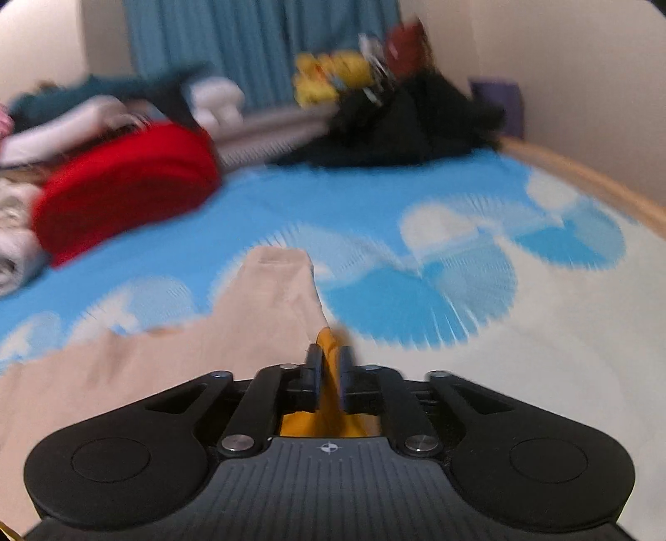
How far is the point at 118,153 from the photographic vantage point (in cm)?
60.0

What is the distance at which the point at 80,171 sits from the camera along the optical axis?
1.857ft

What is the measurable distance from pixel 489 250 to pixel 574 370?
0.22 meters

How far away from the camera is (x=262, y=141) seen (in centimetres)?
110.5

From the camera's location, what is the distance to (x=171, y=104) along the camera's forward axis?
72.7cm

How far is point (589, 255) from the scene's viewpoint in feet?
1.13

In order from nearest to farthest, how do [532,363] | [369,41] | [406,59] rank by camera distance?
[532,363] → [406,59] → [369,41]

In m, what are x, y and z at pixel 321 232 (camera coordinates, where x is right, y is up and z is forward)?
(-0.016, 0.080, 0.511)

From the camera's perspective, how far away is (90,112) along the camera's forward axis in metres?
0.57

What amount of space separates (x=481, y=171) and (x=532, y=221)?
259 mm

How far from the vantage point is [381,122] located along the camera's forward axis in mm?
774

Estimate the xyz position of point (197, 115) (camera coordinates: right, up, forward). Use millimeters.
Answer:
(-531, 662, 1041)

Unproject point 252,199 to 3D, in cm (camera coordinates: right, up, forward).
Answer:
(-18.8, 19.7, 71.5)

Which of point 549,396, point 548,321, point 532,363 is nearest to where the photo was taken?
point 549,396

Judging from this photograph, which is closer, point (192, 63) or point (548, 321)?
point (548, 321)

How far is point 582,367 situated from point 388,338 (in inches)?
8.06

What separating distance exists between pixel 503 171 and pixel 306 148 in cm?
57.2

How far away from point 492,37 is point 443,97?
710 millimetres

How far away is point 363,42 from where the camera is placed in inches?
51.19

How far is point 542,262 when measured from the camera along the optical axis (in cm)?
35.4

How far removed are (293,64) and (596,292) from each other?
184.7 cm

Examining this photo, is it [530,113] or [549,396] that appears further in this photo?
[530,113]
